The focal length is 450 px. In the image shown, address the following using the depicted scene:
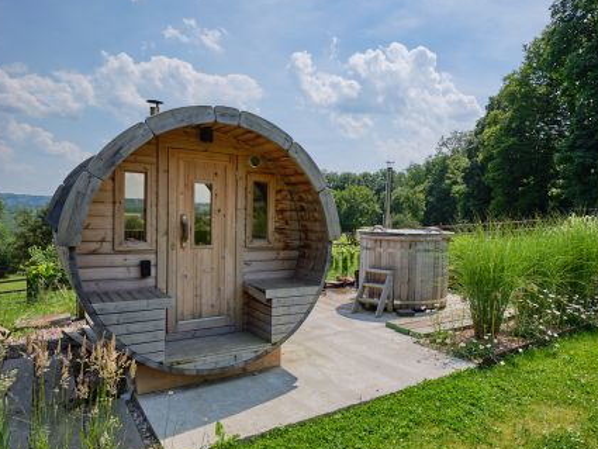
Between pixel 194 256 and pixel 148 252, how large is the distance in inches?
18.9

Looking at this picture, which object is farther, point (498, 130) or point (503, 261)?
point (498, 130)

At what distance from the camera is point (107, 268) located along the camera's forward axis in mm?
4714

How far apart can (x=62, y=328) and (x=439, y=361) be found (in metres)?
4.98

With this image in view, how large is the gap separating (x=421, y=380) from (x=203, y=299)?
8.41 feet

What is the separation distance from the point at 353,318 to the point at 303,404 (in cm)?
314

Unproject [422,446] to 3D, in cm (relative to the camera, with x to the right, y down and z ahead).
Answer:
(94, 168, 321)

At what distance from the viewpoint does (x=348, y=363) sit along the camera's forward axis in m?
4.95

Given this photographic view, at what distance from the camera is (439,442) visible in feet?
10.7

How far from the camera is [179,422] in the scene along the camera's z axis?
147 inches

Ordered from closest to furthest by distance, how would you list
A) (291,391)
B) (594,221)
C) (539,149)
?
(291,391), (594,221), (539,149)

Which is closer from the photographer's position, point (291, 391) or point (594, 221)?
point (291, 391)

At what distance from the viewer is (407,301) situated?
7254mm

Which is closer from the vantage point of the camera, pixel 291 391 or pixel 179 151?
pixel 291 391

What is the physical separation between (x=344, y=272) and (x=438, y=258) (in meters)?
3.94

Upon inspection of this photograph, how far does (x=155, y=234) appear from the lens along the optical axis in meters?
4.94

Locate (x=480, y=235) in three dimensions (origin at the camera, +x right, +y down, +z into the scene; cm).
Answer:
(251, 16, 587)

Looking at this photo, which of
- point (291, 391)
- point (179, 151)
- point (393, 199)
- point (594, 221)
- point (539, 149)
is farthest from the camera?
point (393, 199)

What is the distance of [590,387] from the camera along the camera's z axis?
4.05 m

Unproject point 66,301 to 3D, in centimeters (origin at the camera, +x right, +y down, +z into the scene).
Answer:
(-412, 143, 882)

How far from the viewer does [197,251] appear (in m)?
5.18

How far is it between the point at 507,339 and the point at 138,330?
4.35 meters

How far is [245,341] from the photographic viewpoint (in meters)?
5.05
